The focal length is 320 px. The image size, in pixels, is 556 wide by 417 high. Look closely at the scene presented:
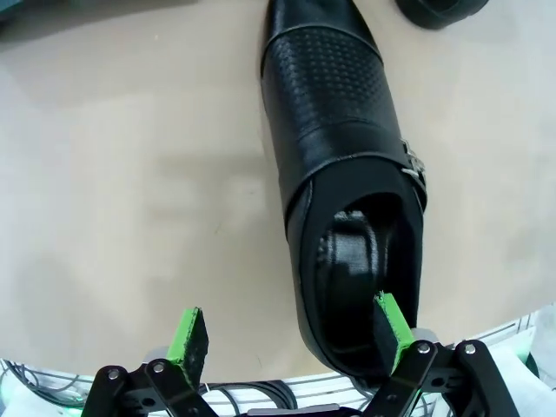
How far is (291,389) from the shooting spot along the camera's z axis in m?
0.414

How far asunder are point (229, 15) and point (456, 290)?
296 mm

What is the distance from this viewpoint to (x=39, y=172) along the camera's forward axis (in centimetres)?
19.8

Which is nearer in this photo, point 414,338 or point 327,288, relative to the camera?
point 414,338

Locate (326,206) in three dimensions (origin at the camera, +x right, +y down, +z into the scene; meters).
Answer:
(0.020, -0.002, 0.130)

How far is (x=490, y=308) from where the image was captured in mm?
258

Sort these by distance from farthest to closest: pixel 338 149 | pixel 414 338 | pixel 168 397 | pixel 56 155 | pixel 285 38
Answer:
pixel 56 155 > pixel 285 38 > pixel 338 149 > pixel 414 338 > pixel 168 397

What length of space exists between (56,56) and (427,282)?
36.1 centimetres

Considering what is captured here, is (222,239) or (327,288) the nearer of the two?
(327,288)

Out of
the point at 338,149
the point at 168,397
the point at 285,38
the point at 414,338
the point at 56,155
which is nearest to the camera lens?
the point at 168,397

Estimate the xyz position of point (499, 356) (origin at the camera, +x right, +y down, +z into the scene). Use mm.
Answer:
(403, 265, 424)

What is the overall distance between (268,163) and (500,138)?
21.3cm

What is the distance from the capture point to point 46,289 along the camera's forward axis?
0.214 m

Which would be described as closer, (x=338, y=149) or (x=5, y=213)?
(x=338, y=149)

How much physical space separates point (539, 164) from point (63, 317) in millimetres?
477

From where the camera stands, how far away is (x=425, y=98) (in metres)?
0.218

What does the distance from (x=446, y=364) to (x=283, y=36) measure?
180 mm

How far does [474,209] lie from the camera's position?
238 millimetres

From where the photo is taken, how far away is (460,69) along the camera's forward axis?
0.217m

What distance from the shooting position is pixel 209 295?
0.227 meters

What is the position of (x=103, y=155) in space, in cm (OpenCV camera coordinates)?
(-12.6, -4.0, 20.3)

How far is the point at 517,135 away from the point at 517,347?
1.549 ft

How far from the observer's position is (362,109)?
5.71 inches
